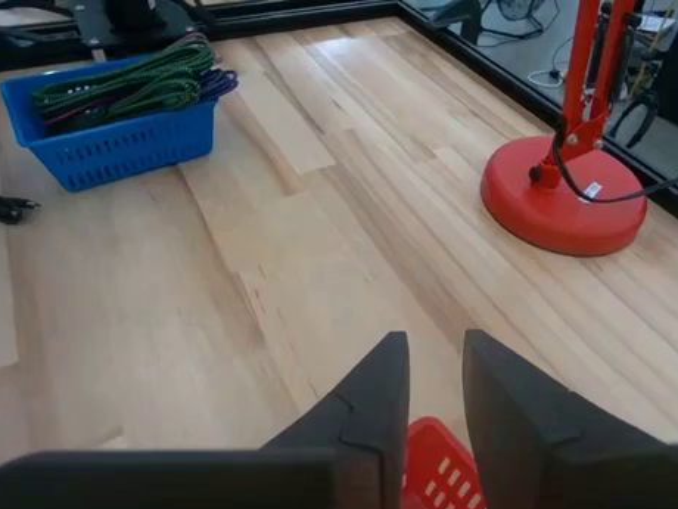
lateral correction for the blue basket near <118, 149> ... Left
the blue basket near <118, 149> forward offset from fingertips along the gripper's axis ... 304 mm
